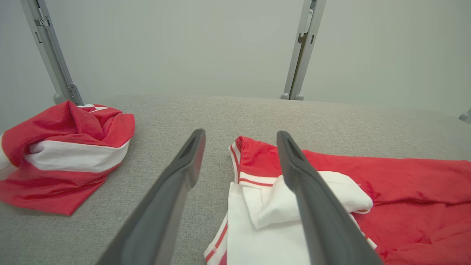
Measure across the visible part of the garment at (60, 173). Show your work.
True size: about 12.3 cm
Endpoints: (55, 212), (71, 102)
Size in pixels = sqrt((71 - 55)^2 + (212 - 102)^2) = 111 px
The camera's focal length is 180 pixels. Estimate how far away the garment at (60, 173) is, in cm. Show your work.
Distance from the camera = focal length * true size / size in pixels = 180 * 12.3 / 111 = 19.9 cm
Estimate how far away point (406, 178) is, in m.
0.24
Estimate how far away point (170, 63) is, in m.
0.77
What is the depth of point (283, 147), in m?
0.10
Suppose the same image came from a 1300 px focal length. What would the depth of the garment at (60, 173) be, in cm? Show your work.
Distance from the camera = focal length * true size / size in pixels = 1300 * 12.3 / 111 = 144.1 cm
